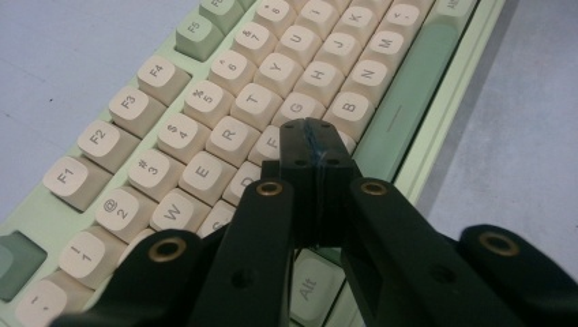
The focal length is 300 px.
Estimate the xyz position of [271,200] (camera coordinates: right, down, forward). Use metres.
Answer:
(-0.004, 0.009, 0.072)

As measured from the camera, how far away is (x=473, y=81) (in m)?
0.15

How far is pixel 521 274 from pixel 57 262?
14.4 centimetres

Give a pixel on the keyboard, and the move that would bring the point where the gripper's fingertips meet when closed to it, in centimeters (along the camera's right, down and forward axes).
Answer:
(205, 123), offset (-4.1, -1.3, 1.9)

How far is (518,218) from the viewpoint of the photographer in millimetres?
122

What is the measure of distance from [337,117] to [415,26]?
6.1cm

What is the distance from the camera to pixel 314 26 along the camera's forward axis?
0.14m

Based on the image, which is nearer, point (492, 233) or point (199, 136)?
point (492, 233)

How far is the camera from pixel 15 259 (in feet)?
0.35

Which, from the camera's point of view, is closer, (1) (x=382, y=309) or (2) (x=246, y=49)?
(1) (x=382, y=309)

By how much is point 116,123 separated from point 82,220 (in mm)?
43

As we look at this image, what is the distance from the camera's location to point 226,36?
0.15 meters

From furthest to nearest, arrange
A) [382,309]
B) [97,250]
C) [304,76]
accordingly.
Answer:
[304,76] > [97,250] > [382,309]

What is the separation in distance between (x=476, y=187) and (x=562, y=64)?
84 millimetres

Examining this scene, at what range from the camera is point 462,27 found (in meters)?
0.14

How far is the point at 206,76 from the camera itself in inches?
5.47

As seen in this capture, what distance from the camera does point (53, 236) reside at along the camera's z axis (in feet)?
0.38

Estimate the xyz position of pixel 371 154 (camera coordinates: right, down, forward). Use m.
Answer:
(0.031, -0.004, 0.112)
